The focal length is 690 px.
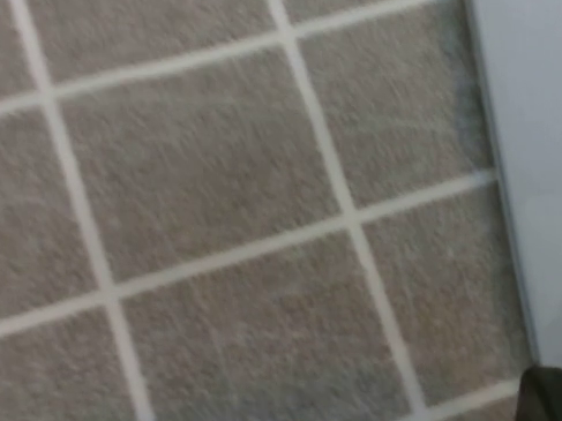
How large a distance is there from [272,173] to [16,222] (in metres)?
0.060

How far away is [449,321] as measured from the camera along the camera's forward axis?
0.525 feet

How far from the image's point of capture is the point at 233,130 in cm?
17.3

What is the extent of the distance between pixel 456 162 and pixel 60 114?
96mm

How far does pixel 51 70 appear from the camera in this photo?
0.173 m

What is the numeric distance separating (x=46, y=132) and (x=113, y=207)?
0.024 meters

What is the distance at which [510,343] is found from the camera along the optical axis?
15.9 centimetres

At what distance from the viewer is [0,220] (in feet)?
0.535

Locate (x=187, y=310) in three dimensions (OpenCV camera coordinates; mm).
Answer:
(-21, 23, 160)

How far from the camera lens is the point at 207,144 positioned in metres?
0.171

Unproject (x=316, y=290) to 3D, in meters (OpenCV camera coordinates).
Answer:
(0.008, 0.019, 0.161)

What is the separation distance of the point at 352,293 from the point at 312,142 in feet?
0.128

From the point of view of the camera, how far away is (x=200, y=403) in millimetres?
153

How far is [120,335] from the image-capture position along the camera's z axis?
15.7 centimetres

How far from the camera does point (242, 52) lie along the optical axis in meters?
0.177

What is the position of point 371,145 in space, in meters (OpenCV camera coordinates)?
(0.022, -0.016, 0.172)

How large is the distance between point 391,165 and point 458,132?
0.019 metres
